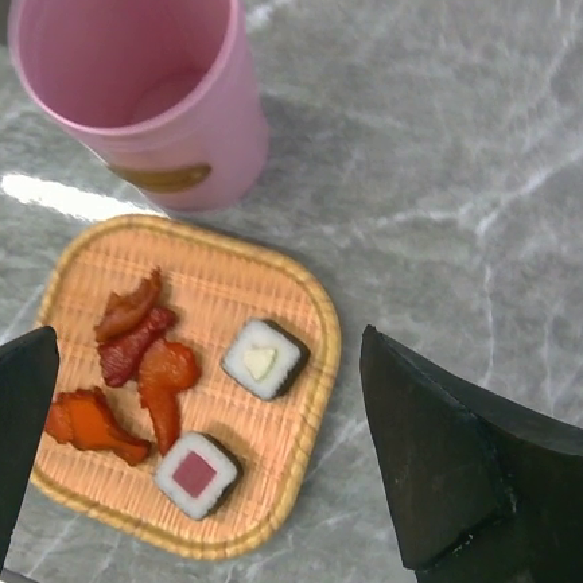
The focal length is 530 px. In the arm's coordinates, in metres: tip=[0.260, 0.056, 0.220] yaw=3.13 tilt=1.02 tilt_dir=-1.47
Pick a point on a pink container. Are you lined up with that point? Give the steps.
Pink container: at (131, 49)
Spot straight below the gripper: (268, 345)
Gap right in the picture: about -0.080 m
Gap up in the picture: about 0.180 m
Picture right, in the arm's axes = (cos(yaw), sin(yaw)) = (cos(3.13), sin(3.13)) = (-1.000, 0.012)
Picture up, in the arm's axes = (-sin(yaw), cos(yaw)) = (-0.012, -1.000)
Move = gap right * picture right + gap up * picture up = -0.080 * (-1.000, 0.012) + 0.180 * (-0.012, -1.000) = (0.078, -0.181) m
Goal = tip + move = (0.260, 0.056) + (0.078, -0.181) = (0.338, -0.125) m
Length of the move = sqrt(0.078^2 + (-0.181)^2) = 0.197 m
Lined up (within 0.02 m)? 0.197 >= 0.02, so no
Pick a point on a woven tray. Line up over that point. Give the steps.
Woven tray: at (224, 282)
Spot straight below the gripper: (268, 345)
Gap right in the picture: about -0.031 m
Gap up in the picture: about 0.042 m
Picture right, in the arm's axes = (cos(yaw), sin(yaw)) = (cos(3.13), sin(3.13)) = (-1.000, 0.012)
Picture up, in the arm's axes = (-sin(yaw), cos(yaw)) = (-0.012, -1.000)
Move = gap right * picture right + gap up * picture up = -0.031 * (-1.000, 0.012) + 0.042 * (-0.012, -1.000) = (0.030, -0.042) m
Goal = tip + move = (0.260, 0.056) + (0.030, -0.042) = (0.290, 0.014) m
Length of the move = sqrt(0.030^2 + (-0.042)^2) = 0.052 m
Lined up before the move (within 0.02 m)? 0.052 >= 0.02, so no
